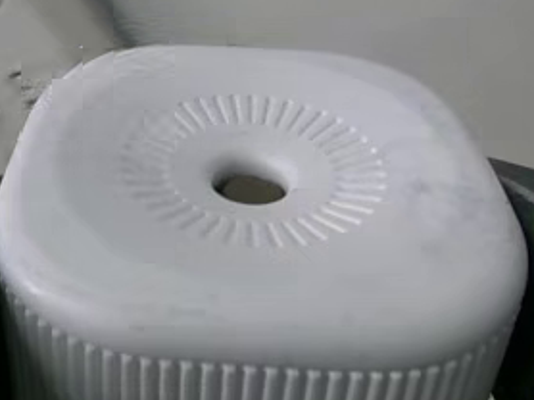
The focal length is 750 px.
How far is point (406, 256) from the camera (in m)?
0.071
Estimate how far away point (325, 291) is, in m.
0.067
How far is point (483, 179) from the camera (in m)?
0.082
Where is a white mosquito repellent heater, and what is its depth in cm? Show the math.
Pixel: (258, 249)
Opposite edges: (6, 308), (515, 308)
Apparent size = 515 - 6 = 509 px
True size: about 4.8 cm
Distance from the camera = focal length * true size / apparent size = 750 * 4.8 / 509 = 7.1 cm
